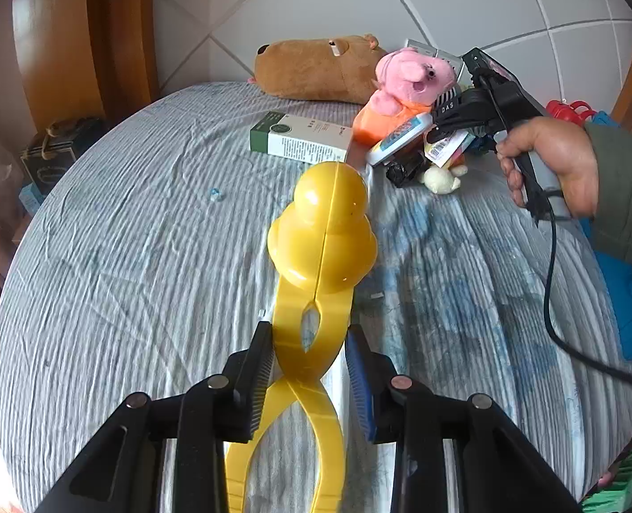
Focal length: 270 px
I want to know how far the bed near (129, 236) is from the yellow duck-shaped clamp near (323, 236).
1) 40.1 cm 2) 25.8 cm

2

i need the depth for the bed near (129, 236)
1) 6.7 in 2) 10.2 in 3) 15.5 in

2

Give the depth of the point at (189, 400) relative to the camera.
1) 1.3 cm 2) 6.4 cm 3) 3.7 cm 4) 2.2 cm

2

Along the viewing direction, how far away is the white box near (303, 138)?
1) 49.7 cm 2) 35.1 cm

2

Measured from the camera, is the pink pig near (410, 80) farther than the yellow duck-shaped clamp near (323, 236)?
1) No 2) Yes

2

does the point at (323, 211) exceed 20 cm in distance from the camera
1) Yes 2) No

2

